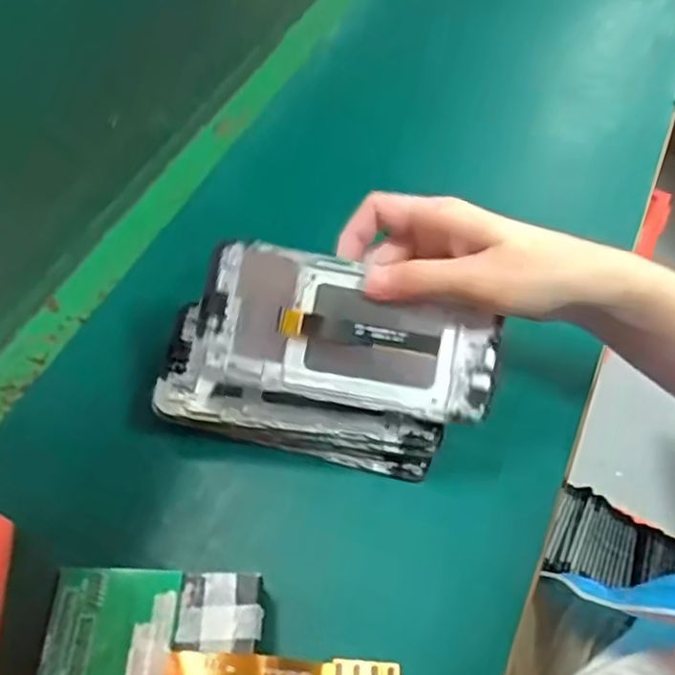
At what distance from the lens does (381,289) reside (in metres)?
0.335

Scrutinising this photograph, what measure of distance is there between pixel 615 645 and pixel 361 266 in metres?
0.325

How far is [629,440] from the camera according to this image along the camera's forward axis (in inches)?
43.76

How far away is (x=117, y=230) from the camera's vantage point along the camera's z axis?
461 mm

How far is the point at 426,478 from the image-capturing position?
1.216ft

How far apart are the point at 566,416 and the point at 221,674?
0.242 meters

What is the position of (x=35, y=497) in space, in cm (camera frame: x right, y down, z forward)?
(-16.6, 8.8, 35.7)

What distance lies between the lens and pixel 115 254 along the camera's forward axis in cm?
45.0

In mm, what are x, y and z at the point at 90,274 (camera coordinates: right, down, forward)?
(-167, -42, 438)

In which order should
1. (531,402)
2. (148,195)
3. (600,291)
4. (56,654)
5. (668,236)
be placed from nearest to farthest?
1. (56,654)
2. (600,291)
3. (531,402)
4. (148,195)
5. (668,236)

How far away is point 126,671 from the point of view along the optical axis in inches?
11.23

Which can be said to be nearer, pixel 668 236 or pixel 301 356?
pixel 301 356

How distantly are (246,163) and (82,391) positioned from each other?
379 mm

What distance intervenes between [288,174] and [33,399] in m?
0.410

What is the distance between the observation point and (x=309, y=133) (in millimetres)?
666

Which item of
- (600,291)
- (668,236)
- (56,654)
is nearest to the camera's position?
(56,654)

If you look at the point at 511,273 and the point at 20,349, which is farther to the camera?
the point at 20,349

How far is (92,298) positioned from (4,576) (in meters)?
0.177

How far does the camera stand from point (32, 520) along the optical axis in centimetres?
35.3

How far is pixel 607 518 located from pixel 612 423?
6.28 inches

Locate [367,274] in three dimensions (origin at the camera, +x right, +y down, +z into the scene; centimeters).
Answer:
(1.6, -3.3, 34.3)

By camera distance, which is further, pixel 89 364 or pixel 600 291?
pixel 89 364

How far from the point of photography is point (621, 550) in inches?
41.10
